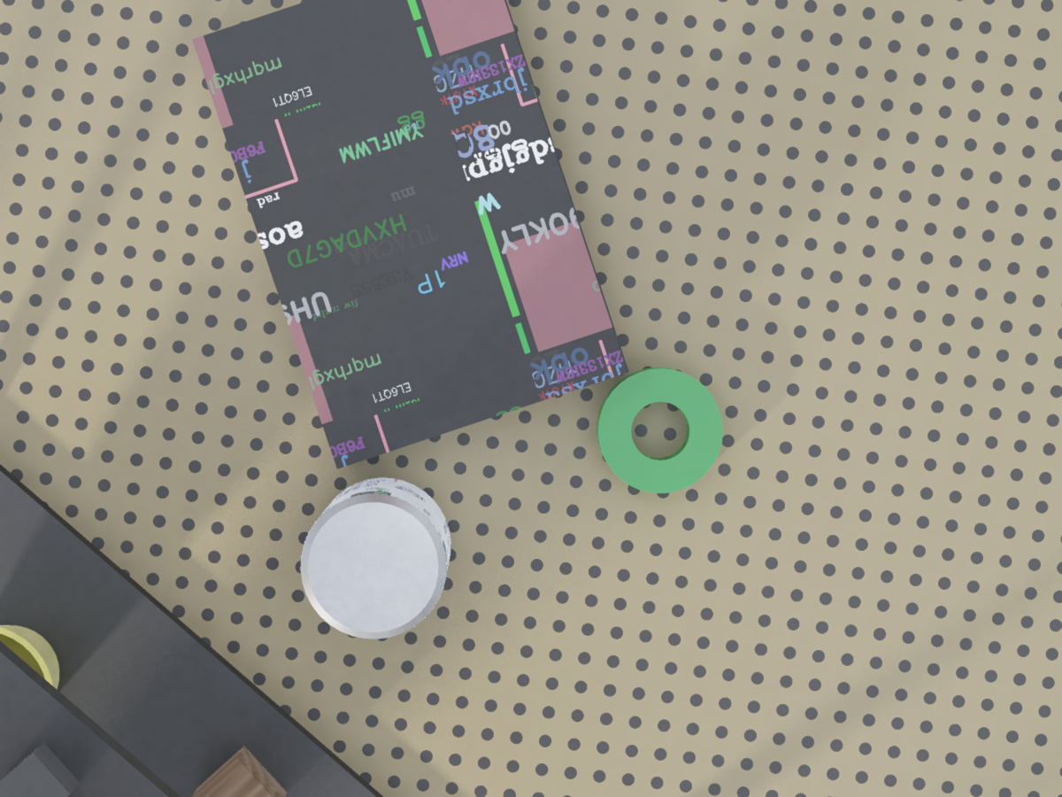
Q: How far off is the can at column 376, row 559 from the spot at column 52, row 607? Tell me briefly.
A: roughly 0.7 feet
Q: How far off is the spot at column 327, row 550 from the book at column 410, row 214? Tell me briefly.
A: roughly 0.6 feet
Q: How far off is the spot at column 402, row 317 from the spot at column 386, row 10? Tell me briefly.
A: roughly 0.5 feet
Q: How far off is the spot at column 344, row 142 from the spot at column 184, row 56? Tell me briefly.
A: roughly 0.4 feet
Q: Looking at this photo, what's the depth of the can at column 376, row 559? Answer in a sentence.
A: I'd say 3.9 feet.
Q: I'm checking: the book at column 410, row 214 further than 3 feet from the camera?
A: yep
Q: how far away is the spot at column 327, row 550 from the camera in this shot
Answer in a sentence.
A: I'd say 3.9 feet.
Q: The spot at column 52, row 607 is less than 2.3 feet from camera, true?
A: nope
